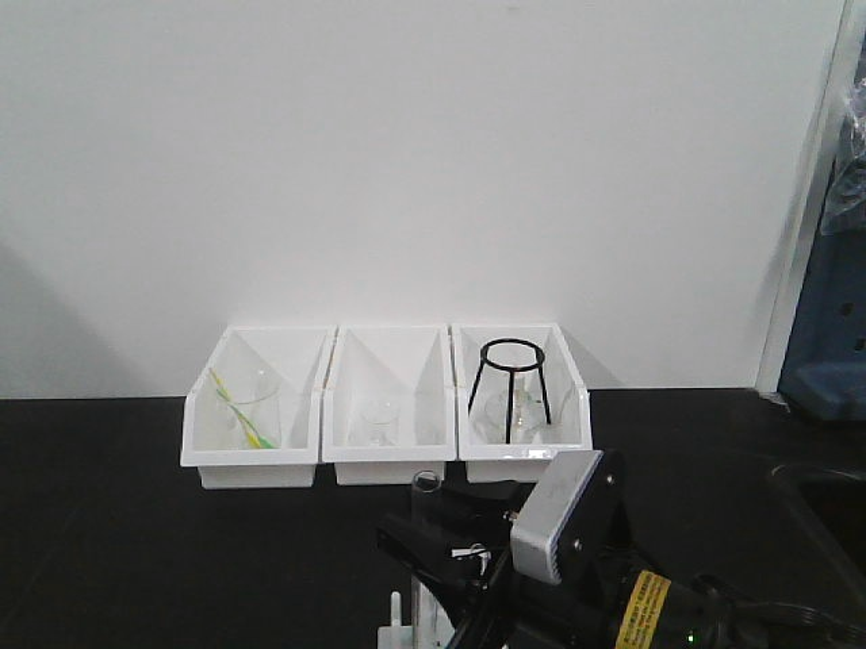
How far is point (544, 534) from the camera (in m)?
0.299
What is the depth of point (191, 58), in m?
0.804
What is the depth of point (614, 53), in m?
0.813
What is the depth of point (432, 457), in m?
0.769
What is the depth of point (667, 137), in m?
0.857
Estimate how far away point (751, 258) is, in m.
0.930
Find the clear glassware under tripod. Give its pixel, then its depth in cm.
(487, 418), 92.0 cm
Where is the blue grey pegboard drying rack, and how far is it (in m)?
(824, 364), 0.957 m
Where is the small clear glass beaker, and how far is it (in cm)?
(383, 417), 91.7 cm
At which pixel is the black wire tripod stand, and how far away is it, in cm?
(513, 356), 95.8 cm
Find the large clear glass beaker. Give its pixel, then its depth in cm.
(252, 395), 96.0 cm
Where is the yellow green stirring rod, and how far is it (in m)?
(256, 438), 0.864 m
